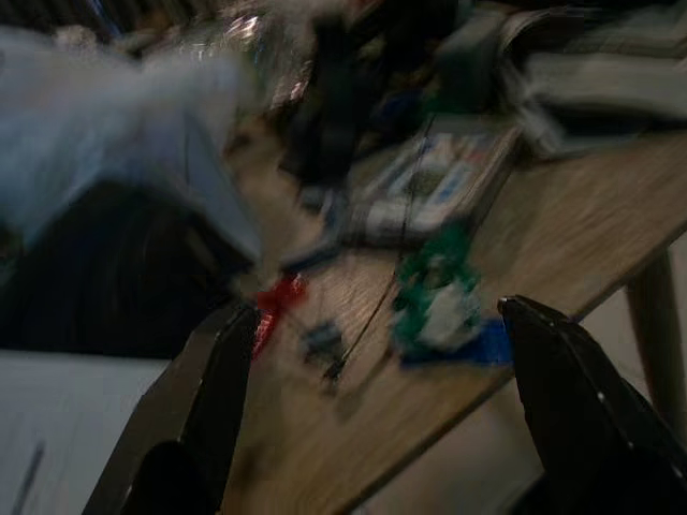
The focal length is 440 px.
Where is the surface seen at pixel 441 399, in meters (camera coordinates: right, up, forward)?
(0.035, -0.054, 0.163)

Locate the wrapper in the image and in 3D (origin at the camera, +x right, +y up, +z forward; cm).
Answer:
(439,299), at (3.5, -1.7, 16.8)

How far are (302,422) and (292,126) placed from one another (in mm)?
165

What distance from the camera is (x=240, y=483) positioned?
0.517 ft

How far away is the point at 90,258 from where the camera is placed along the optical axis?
185 mm

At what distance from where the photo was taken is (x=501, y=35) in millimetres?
277

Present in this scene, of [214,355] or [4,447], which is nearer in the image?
[214,355]

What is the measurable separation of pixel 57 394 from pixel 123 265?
0.05 metres

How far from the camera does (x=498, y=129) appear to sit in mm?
251

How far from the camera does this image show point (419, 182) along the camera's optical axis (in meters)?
0.24

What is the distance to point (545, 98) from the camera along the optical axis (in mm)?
249

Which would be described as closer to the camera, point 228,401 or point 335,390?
point 228,401

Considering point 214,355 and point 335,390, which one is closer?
point 214,355

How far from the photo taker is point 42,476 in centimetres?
14.4

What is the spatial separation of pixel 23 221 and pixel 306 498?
0.673 feet

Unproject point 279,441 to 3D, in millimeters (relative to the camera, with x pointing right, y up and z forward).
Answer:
(-26, -71, 166)

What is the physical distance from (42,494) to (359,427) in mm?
107

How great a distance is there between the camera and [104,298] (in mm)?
175
